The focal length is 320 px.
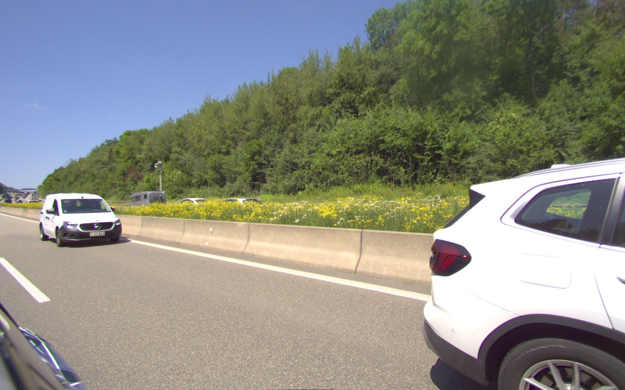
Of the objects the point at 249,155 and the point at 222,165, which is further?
the point at 222,165

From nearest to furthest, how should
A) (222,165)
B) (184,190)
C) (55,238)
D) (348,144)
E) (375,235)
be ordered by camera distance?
(375,235) < (55,238) < (348,144) < (222,165) < (184,190)

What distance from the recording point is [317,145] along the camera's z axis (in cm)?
4408

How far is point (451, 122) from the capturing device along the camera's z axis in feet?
114

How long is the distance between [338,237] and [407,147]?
28785 mm

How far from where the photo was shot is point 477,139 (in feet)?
102

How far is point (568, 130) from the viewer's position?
2562cm

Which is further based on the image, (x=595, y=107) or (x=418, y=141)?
(x=418, y=141)

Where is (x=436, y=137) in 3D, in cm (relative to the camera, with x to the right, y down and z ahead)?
(1270, -540, 3206)

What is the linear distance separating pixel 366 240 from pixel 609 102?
2779cm

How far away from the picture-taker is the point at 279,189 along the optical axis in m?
49.1

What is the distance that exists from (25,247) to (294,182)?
31.6m

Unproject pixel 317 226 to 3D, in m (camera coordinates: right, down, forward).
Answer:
(0.24, 0.77, 7.95)

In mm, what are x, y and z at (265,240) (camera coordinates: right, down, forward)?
(-1050, 1122, 8132)

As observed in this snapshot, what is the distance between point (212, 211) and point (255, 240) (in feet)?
10.8

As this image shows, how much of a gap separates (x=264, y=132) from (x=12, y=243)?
4751cm

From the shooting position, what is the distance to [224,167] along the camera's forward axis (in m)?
61.3

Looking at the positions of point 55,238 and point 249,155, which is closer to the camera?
point 55,238

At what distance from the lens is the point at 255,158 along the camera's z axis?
50.3 m

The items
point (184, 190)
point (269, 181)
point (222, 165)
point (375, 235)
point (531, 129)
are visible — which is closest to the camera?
point (375, 235)

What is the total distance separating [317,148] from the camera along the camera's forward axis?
44020mm

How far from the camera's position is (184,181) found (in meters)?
66.1

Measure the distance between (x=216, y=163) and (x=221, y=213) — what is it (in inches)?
2048
